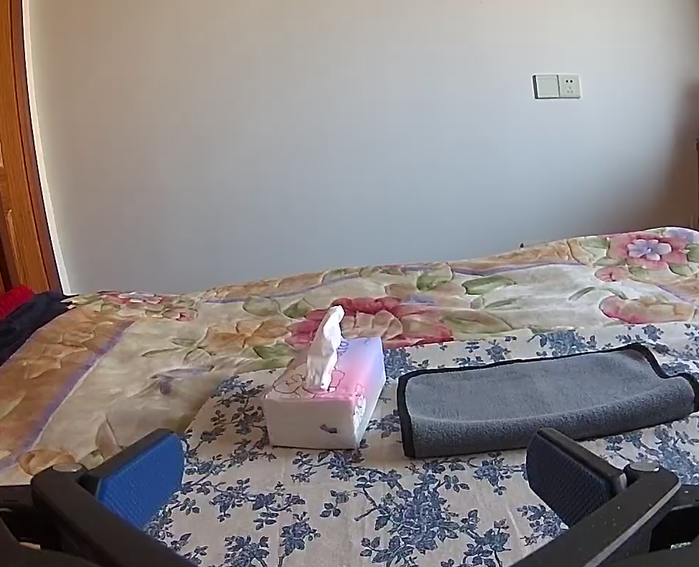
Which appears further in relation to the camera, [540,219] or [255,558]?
[540,219]

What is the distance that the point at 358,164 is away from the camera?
68.79 inches

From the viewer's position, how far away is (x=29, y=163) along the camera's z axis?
65.85 inches

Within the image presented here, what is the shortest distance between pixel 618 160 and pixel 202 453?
68.25 inches

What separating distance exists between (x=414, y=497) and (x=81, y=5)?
1.996 meters

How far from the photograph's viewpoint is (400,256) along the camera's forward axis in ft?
5.989

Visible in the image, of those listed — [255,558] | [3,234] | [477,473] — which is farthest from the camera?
[3,234]

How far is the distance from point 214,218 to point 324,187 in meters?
0.400

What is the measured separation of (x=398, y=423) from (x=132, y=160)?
5.274 feet

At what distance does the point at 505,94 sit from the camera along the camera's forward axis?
1658 millimetres

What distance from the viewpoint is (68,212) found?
1.821m

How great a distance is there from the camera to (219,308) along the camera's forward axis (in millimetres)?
993

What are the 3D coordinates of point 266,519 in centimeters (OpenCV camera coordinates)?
(-6.5, 18.1, 38.1)

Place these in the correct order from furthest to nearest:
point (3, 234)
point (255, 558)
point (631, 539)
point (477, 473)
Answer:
point (3, 234) > point (477, 473) > point (255, 558) > point (631, 539)

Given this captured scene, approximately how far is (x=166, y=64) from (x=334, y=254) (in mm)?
896

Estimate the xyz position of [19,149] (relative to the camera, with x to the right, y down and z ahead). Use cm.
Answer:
(-118.3, -49.4, 161.2)

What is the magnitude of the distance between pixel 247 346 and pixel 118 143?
4.243ft

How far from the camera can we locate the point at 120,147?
5.741ft

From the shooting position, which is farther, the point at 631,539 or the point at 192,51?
the point at 192,51

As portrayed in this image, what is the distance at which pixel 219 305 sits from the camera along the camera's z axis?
1.016 m

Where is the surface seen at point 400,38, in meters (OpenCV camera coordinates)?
(0.163, -0.809, 1.626)

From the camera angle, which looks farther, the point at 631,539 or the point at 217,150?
the point at 217,150

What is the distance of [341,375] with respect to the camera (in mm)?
503
